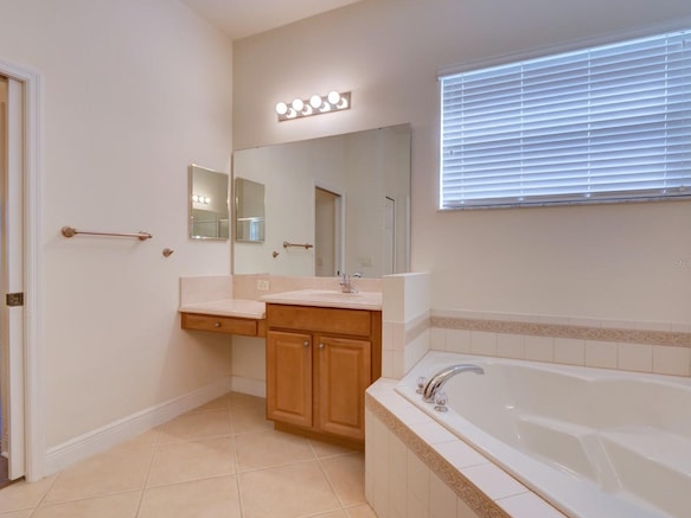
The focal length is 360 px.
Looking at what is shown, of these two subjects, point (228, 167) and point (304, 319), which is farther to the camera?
point (228, 167)

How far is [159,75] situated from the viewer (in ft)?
7.57

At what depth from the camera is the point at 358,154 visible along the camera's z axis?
2446mm

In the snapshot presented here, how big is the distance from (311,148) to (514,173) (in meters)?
1.36

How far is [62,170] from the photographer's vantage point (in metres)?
1.79

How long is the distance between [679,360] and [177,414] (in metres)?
2.90

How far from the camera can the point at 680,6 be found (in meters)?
1.78

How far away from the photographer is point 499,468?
1025mm

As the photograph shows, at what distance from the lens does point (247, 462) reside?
1897mm

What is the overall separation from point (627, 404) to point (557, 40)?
1898 mm

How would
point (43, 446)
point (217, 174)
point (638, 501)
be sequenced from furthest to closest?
point (217, 174)
point (43, 446)
point (638, 501)

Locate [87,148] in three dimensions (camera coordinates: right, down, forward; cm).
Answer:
(-137, -58, 190)

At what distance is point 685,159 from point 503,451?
174cm

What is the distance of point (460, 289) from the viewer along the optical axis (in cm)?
221

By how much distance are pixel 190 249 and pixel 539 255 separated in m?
2.23

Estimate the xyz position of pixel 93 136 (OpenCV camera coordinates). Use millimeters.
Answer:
(-1357, -654, 1929)

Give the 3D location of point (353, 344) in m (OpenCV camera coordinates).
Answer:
(0.04, 0.46, 1.94)

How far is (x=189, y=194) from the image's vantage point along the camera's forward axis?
252cm

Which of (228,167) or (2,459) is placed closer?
(2,459)

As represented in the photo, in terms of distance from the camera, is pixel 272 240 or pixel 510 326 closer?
pixel 510 326

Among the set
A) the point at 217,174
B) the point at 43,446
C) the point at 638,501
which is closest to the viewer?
the point at 638,501

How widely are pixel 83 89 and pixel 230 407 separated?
216cm

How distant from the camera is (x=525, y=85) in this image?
2069 millimetres
